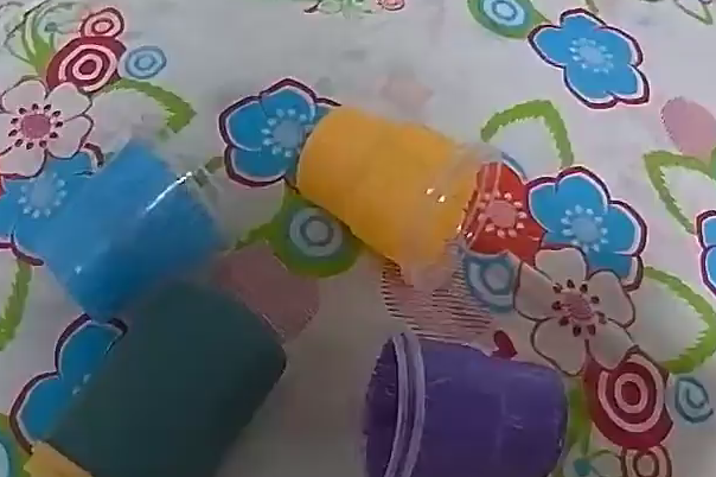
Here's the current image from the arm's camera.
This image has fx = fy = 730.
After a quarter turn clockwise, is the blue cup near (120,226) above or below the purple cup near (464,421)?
above
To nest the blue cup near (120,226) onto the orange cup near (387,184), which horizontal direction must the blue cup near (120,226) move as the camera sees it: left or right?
right
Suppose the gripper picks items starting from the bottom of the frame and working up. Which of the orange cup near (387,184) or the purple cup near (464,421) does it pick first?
the purple cup
